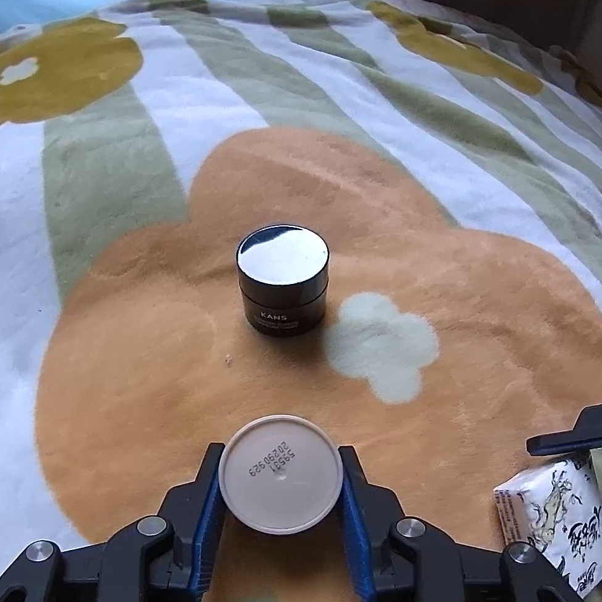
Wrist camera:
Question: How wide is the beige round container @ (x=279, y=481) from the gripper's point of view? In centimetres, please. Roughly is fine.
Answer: My estimate is 3 cm.

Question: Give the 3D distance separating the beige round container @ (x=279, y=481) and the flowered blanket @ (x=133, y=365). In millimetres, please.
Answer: About 75 mm, straight-line.

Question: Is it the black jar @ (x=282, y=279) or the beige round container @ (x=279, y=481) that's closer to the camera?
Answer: The beige round container, I think.

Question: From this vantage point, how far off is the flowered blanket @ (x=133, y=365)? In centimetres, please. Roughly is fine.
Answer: Roughly 14 cm.

